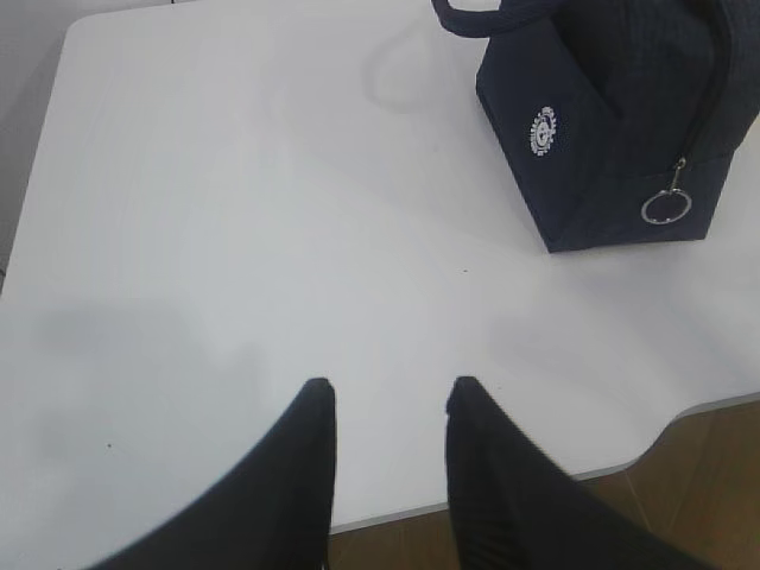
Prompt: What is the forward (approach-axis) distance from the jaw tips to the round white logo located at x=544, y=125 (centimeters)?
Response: ~34.5 centimeters

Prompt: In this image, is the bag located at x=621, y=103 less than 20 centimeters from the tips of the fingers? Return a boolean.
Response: false

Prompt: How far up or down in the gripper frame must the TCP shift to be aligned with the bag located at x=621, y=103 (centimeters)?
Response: up: 3.6 centimeters

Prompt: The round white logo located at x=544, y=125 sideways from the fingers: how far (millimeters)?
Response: right: 118 millimeters

